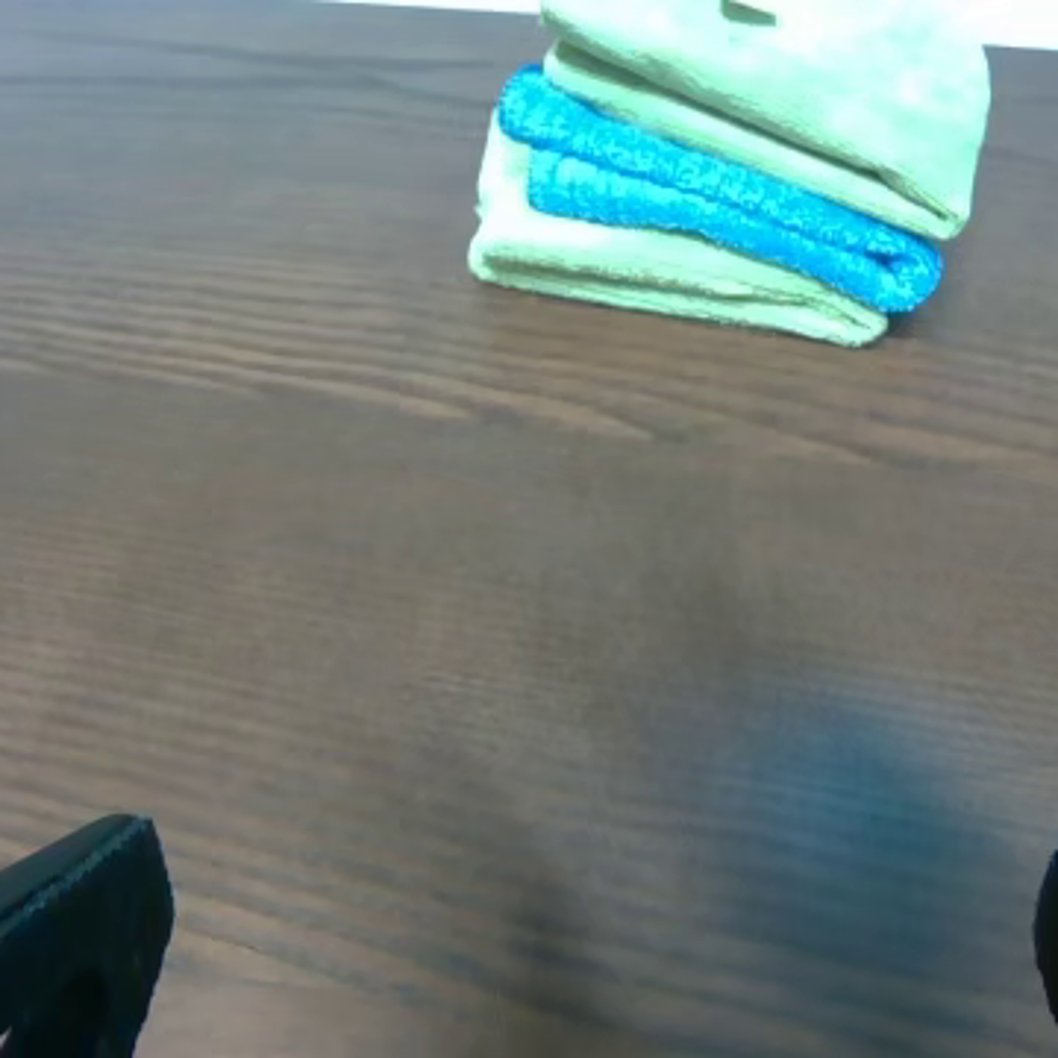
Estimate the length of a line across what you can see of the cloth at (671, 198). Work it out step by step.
True size ≈ 15.5 cm
Edge pixels: (500, 122), (916, 307)
Size in the image = √((916 - 500)² + (307 - 122)²) = 455 px
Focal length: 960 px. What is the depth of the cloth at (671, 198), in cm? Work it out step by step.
Distance = focal length · true size / size in the image = 960 · 15.5 / 455 = 32.7 cm
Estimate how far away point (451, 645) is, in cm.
26.3
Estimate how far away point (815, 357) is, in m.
0.346
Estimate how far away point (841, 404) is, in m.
0.329
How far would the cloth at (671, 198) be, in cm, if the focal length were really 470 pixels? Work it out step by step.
Distance = focal length · true size / size in the image = 470 · 15.5 / 455 = 16.0 cm
